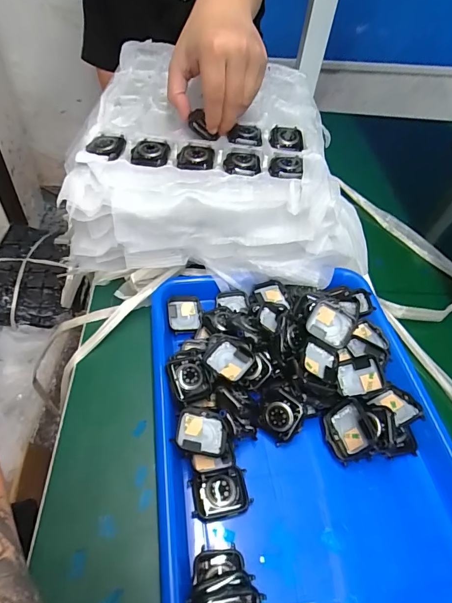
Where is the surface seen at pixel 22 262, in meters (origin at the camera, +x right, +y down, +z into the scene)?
(-0.587, -0.112, 1.097)

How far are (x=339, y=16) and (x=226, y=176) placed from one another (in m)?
0.941

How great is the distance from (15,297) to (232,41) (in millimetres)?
942

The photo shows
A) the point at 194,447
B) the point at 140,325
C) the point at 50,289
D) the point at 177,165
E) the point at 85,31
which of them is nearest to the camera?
the point at 194,447

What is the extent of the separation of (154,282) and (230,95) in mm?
207

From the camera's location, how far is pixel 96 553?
0.300 metres

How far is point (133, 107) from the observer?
1.451 feet

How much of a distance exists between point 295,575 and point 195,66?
1.508 ft

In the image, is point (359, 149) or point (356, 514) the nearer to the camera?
point (356, 514)

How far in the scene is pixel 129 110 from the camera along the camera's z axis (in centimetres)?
44.4

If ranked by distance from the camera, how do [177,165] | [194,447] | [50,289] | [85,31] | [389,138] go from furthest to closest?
[85,31] > [50,289] > [389,138] > [177,165] > [194,447]

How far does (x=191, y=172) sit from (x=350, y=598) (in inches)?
14.72

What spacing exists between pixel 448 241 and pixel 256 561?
90.3cm

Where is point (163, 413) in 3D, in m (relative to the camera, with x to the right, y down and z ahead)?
(-0.054, 0.096, 0.341)

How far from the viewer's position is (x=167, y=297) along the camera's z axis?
0.430 m

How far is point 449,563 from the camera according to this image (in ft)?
1.025

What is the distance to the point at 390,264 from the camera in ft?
1.823

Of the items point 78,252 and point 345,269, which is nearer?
point 78,252

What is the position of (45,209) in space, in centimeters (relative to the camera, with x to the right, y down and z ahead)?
(-72.8, -37.0, 153.0)

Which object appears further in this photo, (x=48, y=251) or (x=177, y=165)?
(x=48, y=251)

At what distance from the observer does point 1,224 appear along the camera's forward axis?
4.243 ft

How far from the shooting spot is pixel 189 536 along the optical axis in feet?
1.011

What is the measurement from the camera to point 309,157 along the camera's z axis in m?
0.411
